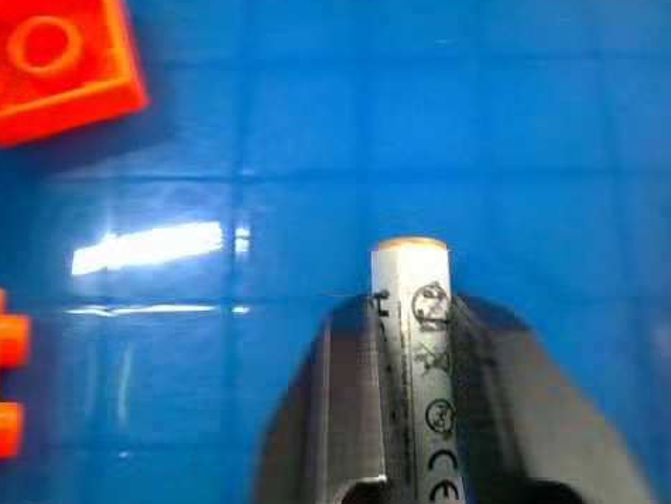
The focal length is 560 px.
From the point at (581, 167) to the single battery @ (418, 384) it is 72 millimetres.
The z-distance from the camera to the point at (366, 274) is 122 millimetres.
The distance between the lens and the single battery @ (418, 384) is 92 millimetres.
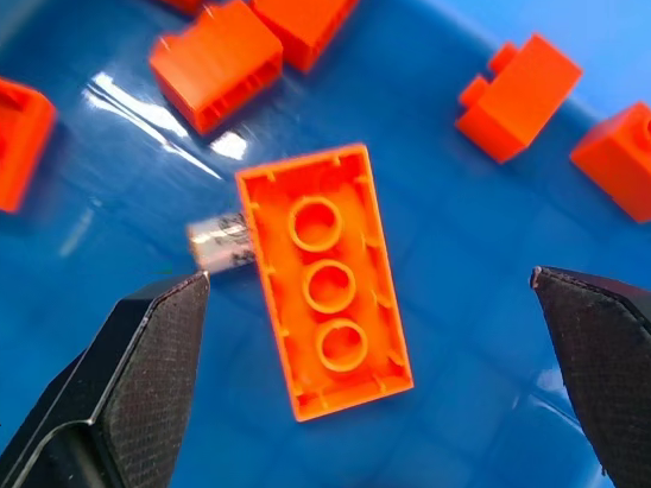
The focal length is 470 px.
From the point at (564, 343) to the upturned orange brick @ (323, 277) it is 58 millimetres.
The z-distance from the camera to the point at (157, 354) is 71 millimetres.
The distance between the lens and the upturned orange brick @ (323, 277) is 124 millimetres.
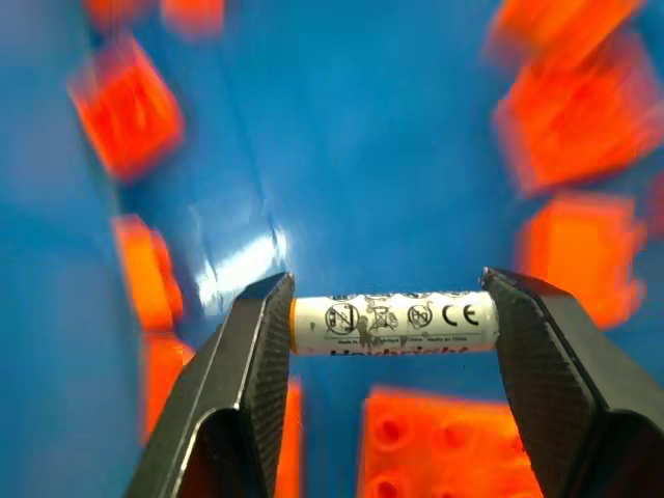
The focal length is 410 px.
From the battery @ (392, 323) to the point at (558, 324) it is 35 millimetres.
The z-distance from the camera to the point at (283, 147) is 162 millimetres.
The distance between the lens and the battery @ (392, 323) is 94 millimetres.
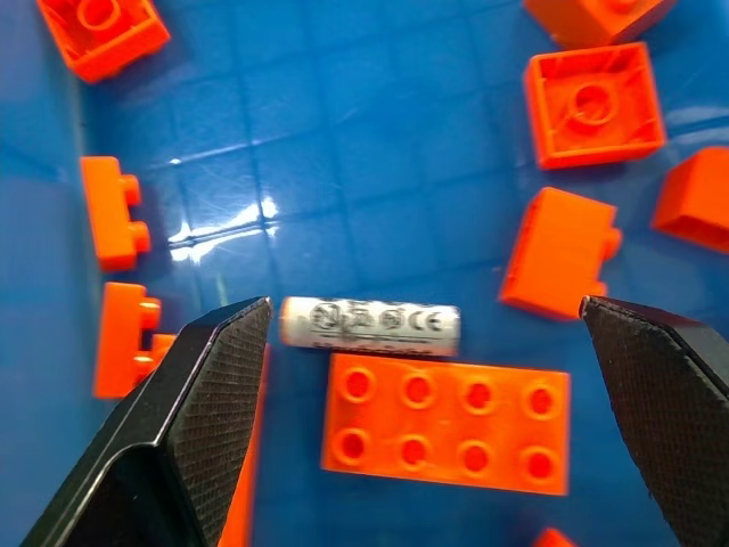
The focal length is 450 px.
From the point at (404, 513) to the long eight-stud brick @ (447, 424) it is 30 millimetres.
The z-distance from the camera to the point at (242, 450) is 81 millimetres.
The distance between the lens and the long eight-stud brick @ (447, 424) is 111 millimetres.
